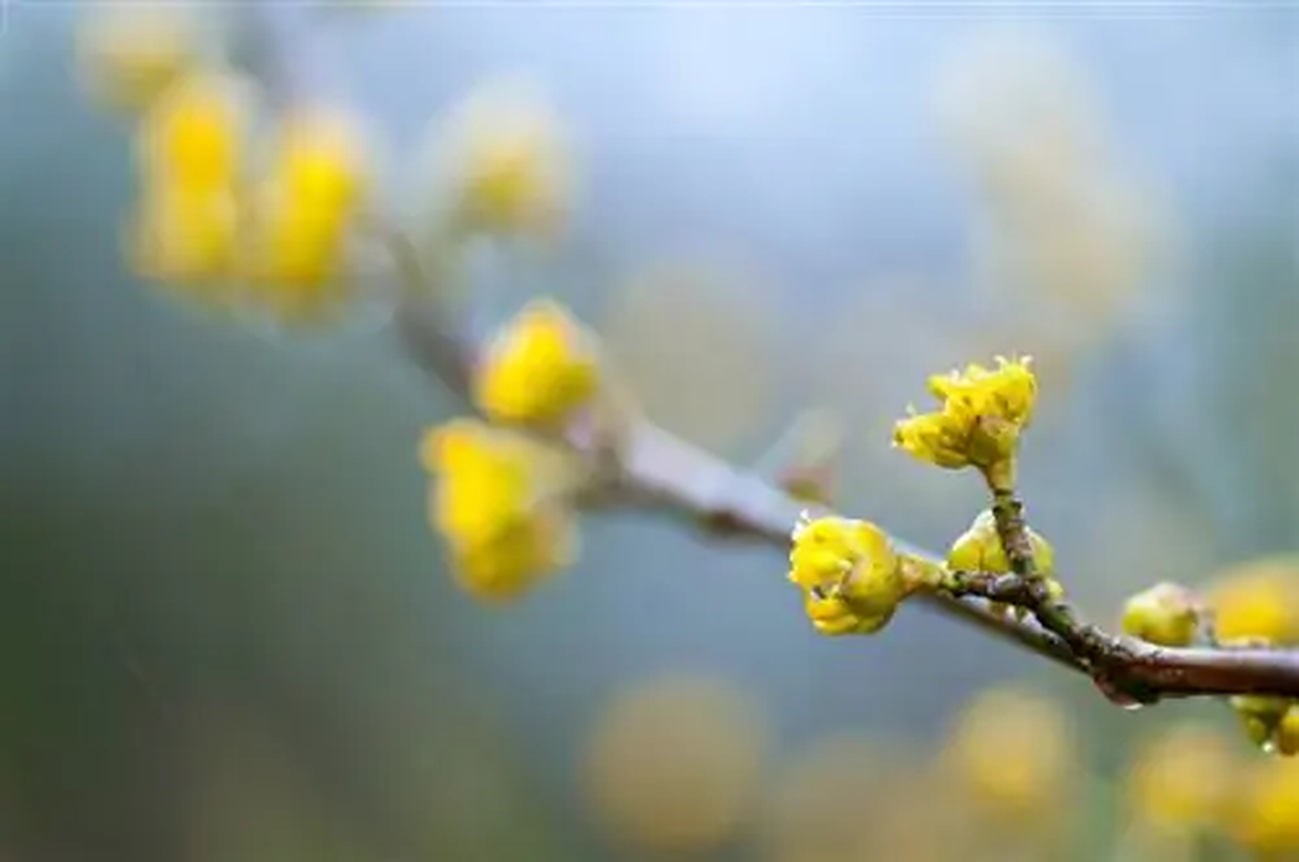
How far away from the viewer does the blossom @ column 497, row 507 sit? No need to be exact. 240 mm
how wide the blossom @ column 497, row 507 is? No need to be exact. 11 mm
